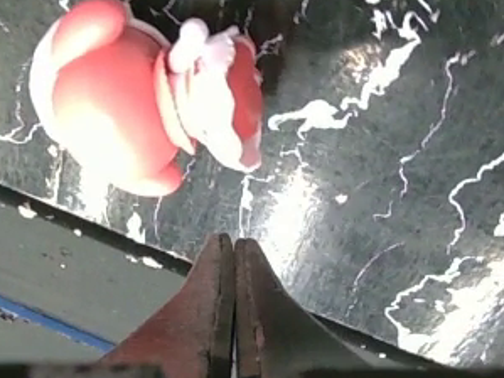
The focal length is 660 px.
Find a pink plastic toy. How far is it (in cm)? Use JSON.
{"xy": [123, 98], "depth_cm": 16.2}
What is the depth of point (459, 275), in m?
0.209
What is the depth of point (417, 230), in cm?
20.3
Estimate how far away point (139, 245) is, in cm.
24.1
